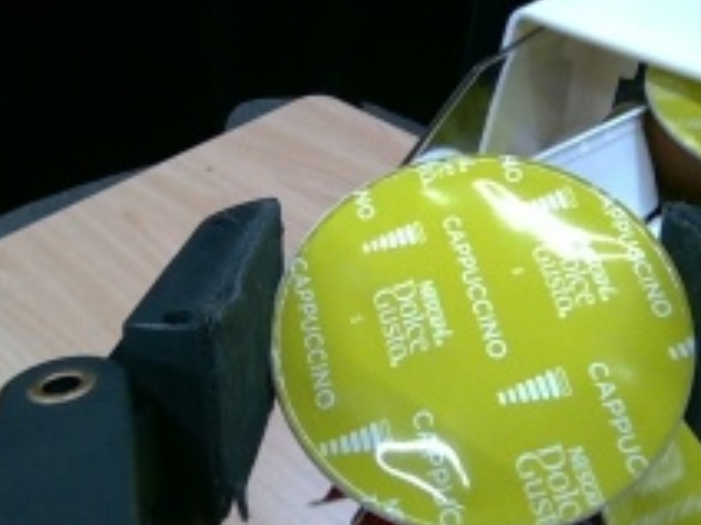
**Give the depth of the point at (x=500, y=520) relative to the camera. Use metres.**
0.076 metres or so.

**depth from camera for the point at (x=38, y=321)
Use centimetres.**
About 45.6 centimetres from the camera.

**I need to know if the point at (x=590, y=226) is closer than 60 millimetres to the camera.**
Nope

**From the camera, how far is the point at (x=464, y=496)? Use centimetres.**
7.8 centimetres or so.

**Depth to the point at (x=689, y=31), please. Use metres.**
0.196 metres.

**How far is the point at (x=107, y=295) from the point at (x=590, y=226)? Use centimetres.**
Around 43.1 centimetres, point to point.

